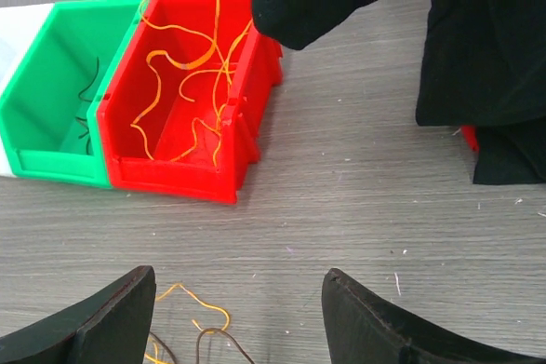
Question: Swinging the camera right or left: which one points it more at the black cloth at pixel (531, 67)?
[a] right
[b] left
Answer: [a]

Question: If I flick the green bin at pixel (58, 84) sideways toward whichever left-or-right border of the image is farthest, does it go left or right?
[a] right
[b] left
Answer: [a]

